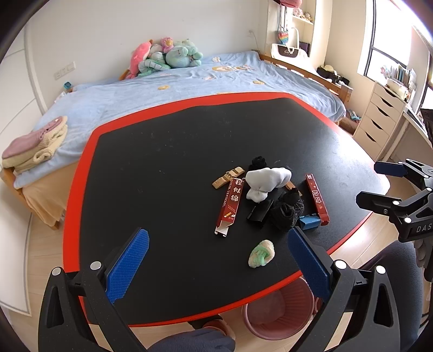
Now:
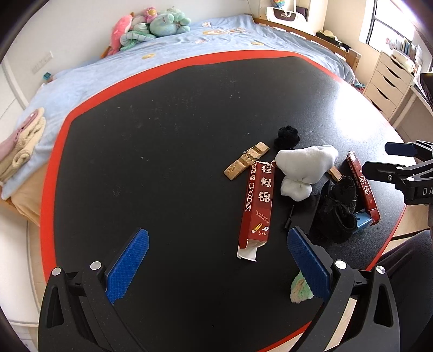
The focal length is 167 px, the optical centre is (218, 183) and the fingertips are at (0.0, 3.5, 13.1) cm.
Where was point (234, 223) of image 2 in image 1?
[215, 213]
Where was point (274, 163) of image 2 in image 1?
[244, 179]
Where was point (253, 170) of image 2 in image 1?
[230, 183]
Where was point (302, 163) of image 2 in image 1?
[258, 178]
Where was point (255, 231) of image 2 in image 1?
[226, 216]
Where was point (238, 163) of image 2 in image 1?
[222, 179]
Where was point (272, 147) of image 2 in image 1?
[246, 170]
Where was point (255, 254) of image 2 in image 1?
[227, 232]
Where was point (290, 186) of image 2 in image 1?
[252, 192]
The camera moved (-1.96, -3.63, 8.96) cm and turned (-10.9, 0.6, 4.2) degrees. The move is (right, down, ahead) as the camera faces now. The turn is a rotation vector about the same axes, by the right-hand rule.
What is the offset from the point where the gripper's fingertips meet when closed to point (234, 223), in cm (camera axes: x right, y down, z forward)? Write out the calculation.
Match in image 1: (215, 213)
Lens distortion: small
Corrected for the turn = (215, 213) rotated by (10.9, -0.6, -4.2) degrees = (214, 181)
Shift in y = 181 - 223 = -42 px
Pixels from centre = 181 - 183 = -2 px
Depth = (focal length * move down - pixels from centre * move ahead) / shift = (167 * (-3.63) - (-2) * 8.96) / (-42) = (-606.21 - (-17.92)) / (-42) = -588.29 / (-42) = 14.0 cm
Right of the camera = (x - centre x) * depth / focal length = (234 - 218) * 14.0 / 167 = 1.3 cm
Down from the camera = (y - centre y) * depth / focal length = (223 - 183) * 14.0 / 167 = 3.4 cm
From the fingertips = (right, down, depth) - fingertips = (1.3, 3.4, 14.0) - (0.0, 3.5, 13.1) = (1.3, -0.1, 0.9) cm
Between the fingers? maybe
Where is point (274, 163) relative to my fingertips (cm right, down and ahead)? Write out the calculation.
Match in image 1: (244, 179)
Lens distortion: too large to triangulate
Depth ~ 15.6 cm
Right of the camera ~ 5.5 cm
Down from the camera ~ -2.0 cm
From the fingertips = (right, down, depth) - fingertips = (5.5, -2.0, 15.6) - (0.0, 3.5, 13.1) = (5.5, -5.5, 2.5) cm
Between the fingers? no
